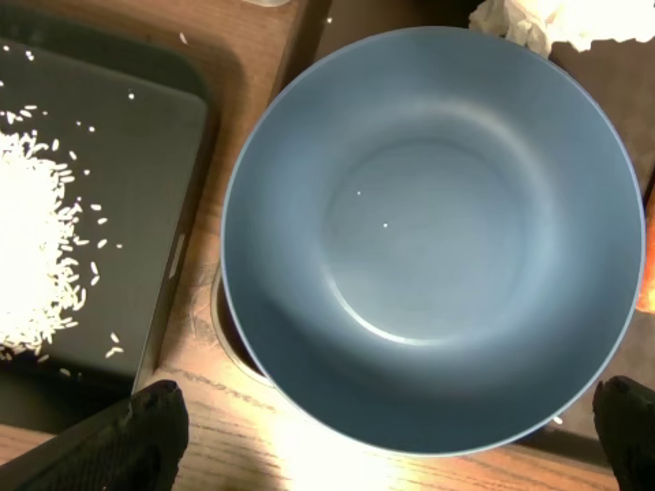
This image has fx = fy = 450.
If the photo were rotated a quarter turn counterclockwise, would the white tissue end up nearer the bottom or top?
Answer:
top
Measuring x from the photo's centre, increasing to the left, is the white tissue's horizontal error negative or positive?
Answer:
negative
